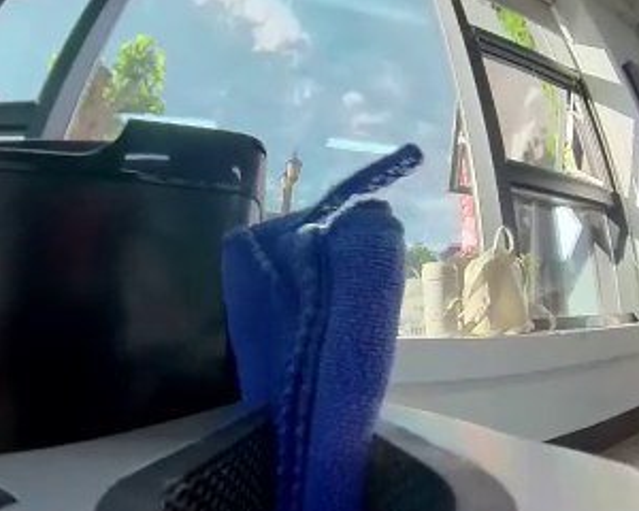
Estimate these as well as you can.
Between the spot at <173, 33> and the folded blue cloth seen at <309, 416>, the nearer to the camera turns out to be the folded blue cloth seen at <309, 416>.
Comparing the spot at <593, 207> and the spot at <24, 103>, the smaller distance from the camera belongs to the spot at <24, 103>.
Relative to the camera, the spot at <320, 394> sits at a depth of 3 in.
The estimated distance from the spot at <375, 30> to the spot at <320, 394> is 69 in.
